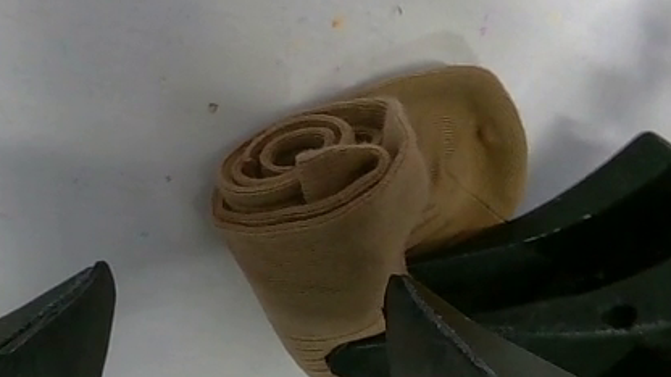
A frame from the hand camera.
the tan fabric sock at (370, 178) separation from fingertips: 40 mm
